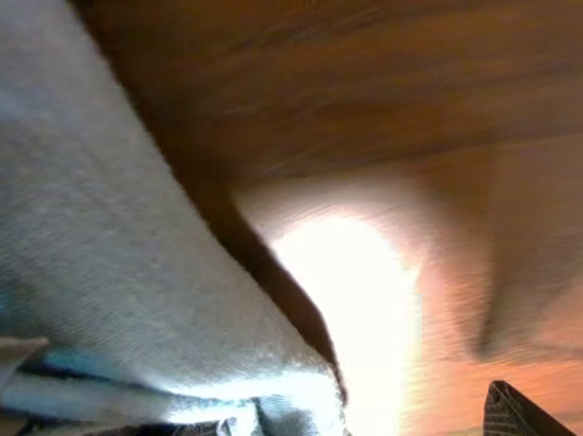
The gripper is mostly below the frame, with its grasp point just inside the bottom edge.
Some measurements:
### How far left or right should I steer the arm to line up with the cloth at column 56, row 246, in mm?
Approximately 41 millimetres to the left.

